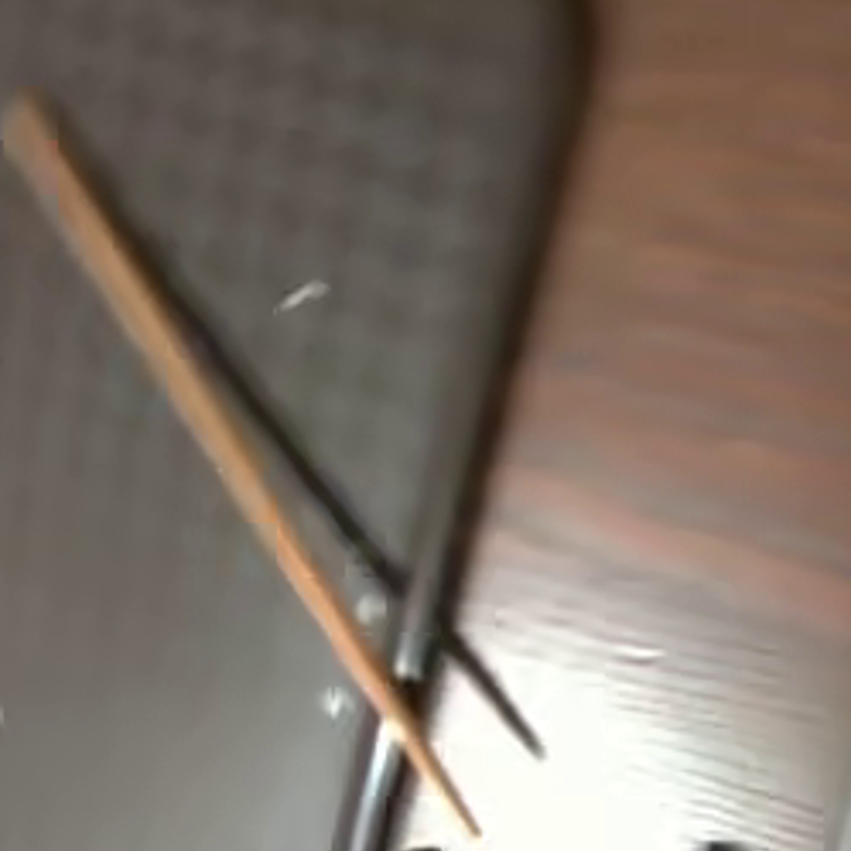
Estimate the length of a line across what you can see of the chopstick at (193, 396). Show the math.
Physical span ~ 24.7 cm
Endpoints: (11, 107), (470, 835)
Span in the image = sqrt((470 - 11)**2 + (835 - 107)**2) = 861 px
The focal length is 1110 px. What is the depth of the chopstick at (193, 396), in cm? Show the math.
Distance = focal length * physical span / span in the image = 1110 * 24.7 / 861 = 31.8 cm
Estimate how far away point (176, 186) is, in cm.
30.5
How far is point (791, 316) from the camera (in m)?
0.269
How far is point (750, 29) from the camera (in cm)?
26.0
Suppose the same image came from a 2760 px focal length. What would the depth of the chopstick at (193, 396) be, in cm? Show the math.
Distance = focal length * physical span / span in the image = 2760 * 24.7 / 861 = 79.2 cm
